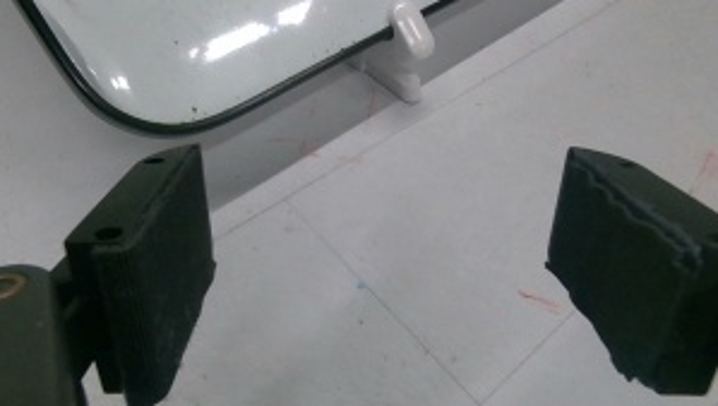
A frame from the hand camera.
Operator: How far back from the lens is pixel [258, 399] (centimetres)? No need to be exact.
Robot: 14
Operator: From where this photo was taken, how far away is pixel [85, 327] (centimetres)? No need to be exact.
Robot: 8
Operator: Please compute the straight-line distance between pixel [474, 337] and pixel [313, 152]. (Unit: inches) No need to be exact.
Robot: 4
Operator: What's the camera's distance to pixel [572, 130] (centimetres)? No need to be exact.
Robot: 22
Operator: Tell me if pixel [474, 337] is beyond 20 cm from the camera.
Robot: no
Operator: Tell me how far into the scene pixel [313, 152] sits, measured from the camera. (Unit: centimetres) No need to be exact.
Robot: 20
